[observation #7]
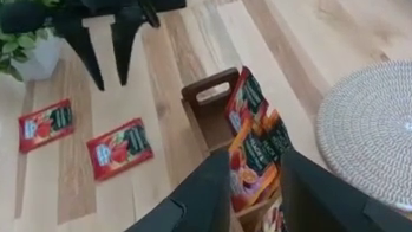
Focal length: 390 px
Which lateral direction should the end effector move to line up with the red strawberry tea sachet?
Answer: Left
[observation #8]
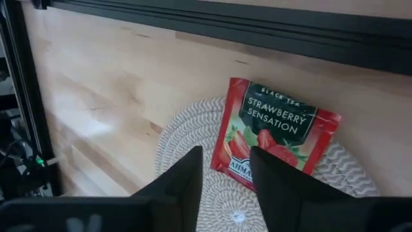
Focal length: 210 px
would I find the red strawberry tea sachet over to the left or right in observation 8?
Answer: Right
